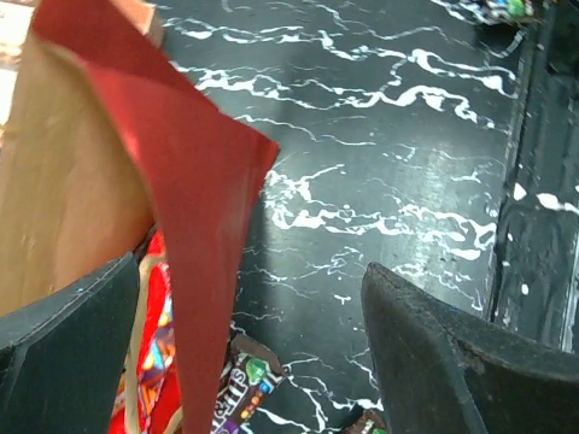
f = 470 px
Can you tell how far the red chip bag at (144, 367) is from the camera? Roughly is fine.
Around 11 inches.
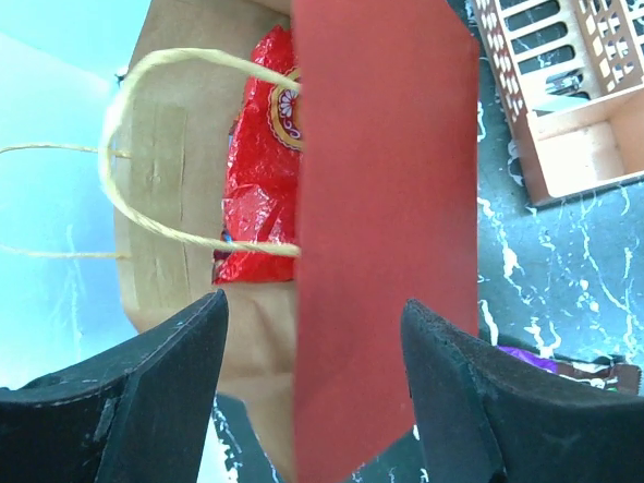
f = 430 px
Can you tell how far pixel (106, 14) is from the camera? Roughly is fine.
Around 19 inches.
